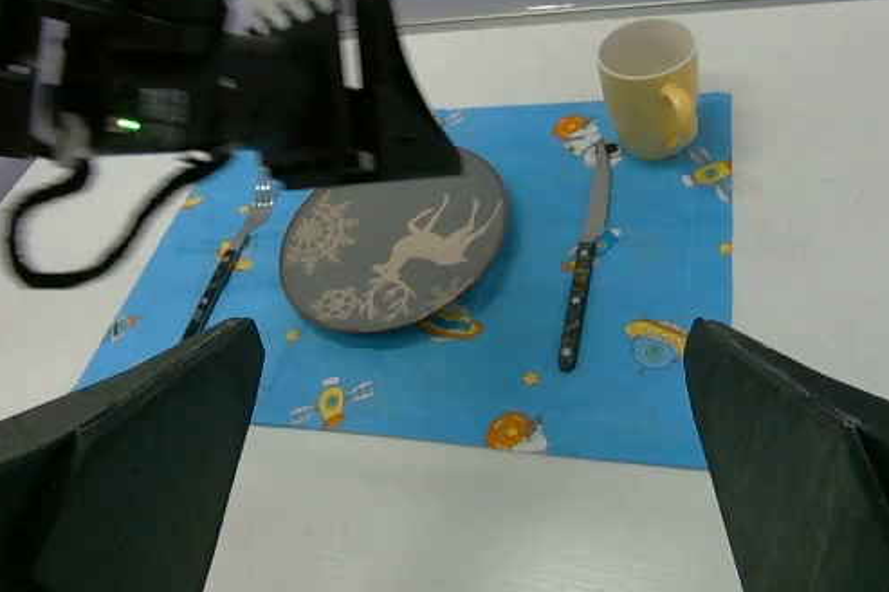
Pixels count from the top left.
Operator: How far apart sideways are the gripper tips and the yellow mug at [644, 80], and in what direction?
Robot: My estimate is 13.2 cm to the right.
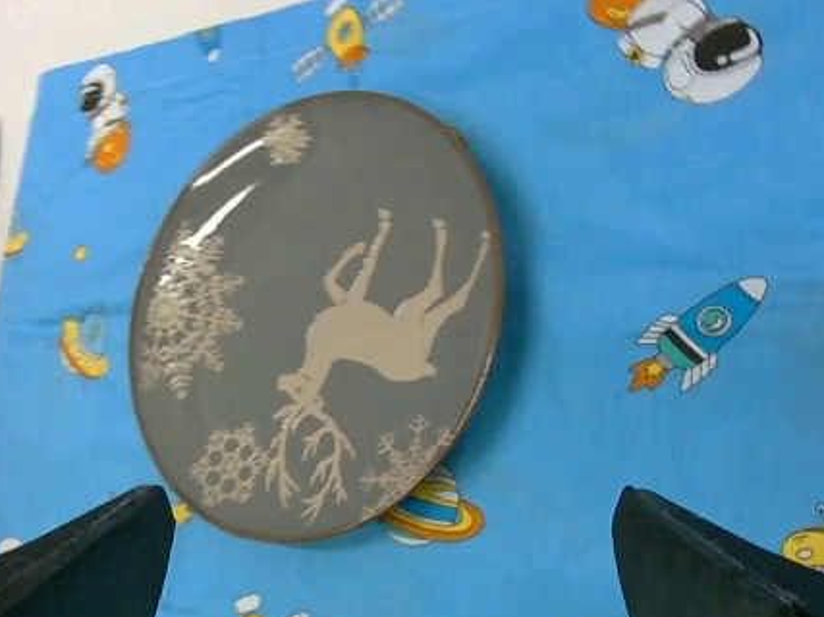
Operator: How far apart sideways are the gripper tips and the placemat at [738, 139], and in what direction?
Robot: My estimate is 13.0 cm to the right.
